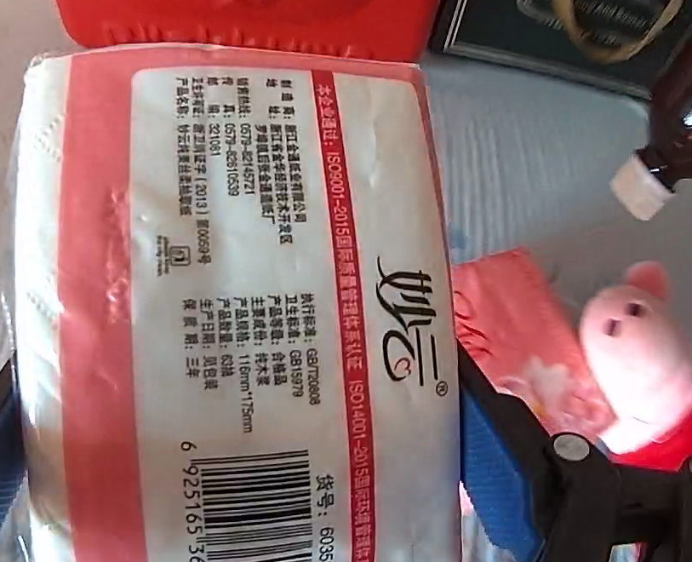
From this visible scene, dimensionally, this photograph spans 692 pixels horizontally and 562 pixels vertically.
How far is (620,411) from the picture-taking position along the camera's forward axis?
0.783 feet

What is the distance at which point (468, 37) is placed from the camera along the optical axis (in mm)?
413

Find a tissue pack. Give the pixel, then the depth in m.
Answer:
(232, 339), 0.083 m

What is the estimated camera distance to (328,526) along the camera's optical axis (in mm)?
85

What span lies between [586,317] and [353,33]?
24.1 centimetres

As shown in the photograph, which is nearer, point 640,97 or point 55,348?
point 55,348

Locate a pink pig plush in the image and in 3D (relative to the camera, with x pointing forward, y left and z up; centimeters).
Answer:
[658, 373], at (21.7, -15.2, -4.9)

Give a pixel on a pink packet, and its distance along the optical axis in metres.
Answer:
(522, 330), 0.247 metres

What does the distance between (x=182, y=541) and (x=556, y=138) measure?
0.421m

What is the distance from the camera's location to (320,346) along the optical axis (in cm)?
8.8

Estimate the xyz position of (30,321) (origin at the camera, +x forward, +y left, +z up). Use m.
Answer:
(0.074, 0.050, -0.008)

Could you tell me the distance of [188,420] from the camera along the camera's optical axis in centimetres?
7.9

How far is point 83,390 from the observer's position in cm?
7.4

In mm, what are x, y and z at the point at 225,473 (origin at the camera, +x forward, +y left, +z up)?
(80, 18, -32)

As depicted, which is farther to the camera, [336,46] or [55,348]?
[336,46]

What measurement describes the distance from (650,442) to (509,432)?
0.202m

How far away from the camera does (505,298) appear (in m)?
0.254

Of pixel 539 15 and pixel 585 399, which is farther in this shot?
pixel 539 15

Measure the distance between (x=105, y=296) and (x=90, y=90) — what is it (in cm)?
3.7

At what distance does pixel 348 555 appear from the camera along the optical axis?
8.6cm
